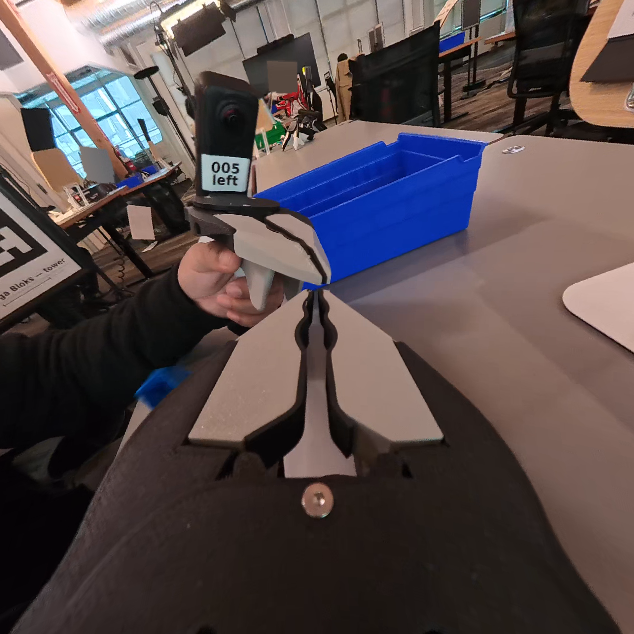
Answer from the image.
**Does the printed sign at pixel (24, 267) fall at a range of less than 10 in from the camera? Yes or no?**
No

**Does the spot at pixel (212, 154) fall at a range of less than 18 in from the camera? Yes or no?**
Yes

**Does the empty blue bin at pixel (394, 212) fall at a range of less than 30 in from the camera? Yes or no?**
Yes

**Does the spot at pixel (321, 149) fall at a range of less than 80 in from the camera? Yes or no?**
Yes

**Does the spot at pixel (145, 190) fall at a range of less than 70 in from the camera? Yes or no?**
No

